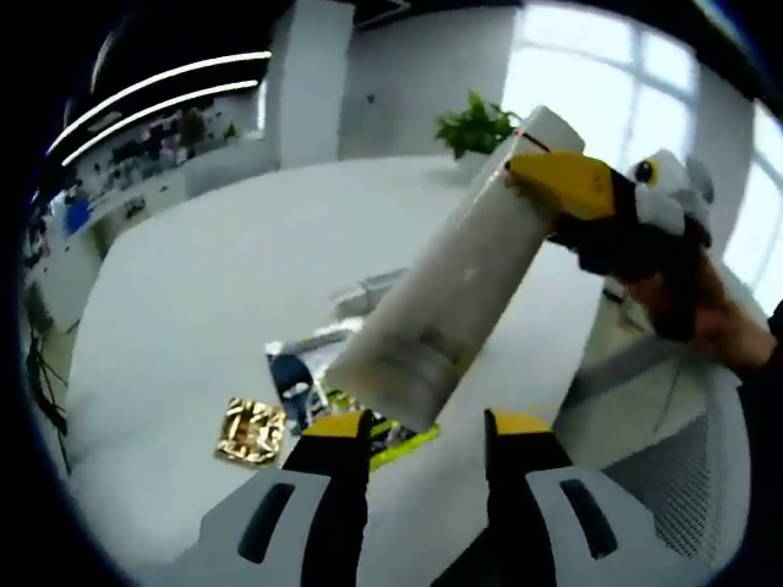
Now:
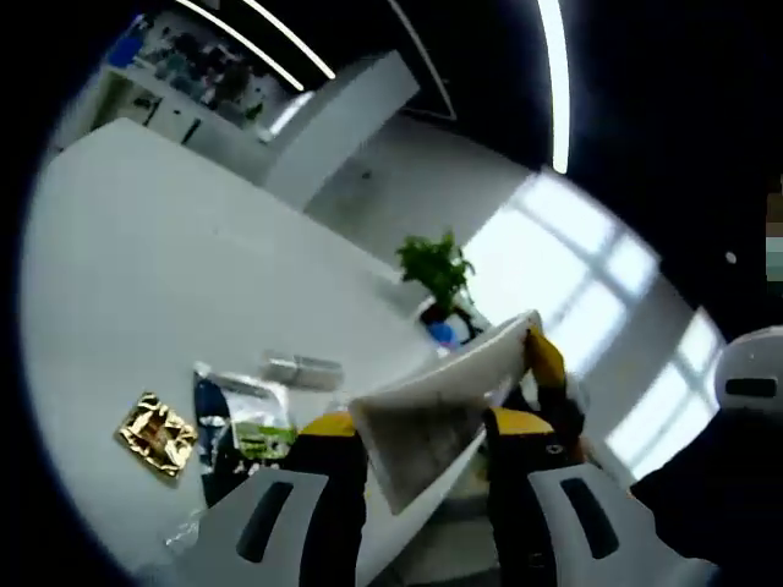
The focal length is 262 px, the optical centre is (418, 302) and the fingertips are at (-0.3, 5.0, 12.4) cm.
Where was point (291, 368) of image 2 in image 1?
[359, 297]
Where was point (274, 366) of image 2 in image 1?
[341, 304]
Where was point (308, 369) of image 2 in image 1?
[378, 288]
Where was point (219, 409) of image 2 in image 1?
[299, 375]
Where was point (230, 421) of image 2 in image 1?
[313, 381]
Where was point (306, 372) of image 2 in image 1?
[376, 292]
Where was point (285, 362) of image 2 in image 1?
[350, 294]
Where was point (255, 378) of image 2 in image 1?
[328, 325]
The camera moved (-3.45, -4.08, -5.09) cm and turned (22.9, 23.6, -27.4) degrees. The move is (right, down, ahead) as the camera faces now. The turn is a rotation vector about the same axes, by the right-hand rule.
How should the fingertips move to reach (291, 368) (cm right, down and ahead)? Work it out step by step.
Match in image 1: (359, 297)
Lens distortion: too large to triangulate
Estimated depth ≈ 28.0 cm
Right of the camera ≈ -15.2 cm
Down from the camera ≈ 8.0 cm
Offset = (right, down, depth) - fingertips = (-15.2, 8.0, 28.0) - (-0.3, 5.0, 12.4) = (-14.9, 3.0, 15.6) cm
Is that point where the fingertips would close? no
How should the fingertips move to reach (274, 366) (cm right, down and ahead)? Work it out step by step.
Match in image 1: (341, 304)
Lens distortion: too large to triangulate
Estimated depth ≈ 26.6 cm
Right of the camera ≈ -16.8 cm
Down from the camera ≈ 7.5 cm
Offset = (right, down, depth) - fingertips = (-16.8, 7.5, 26.6) - (-0.3, 5.0, 12.4) = (-16.5, 2.5, 14.2) cm
Is that point where the fingertips would close? no
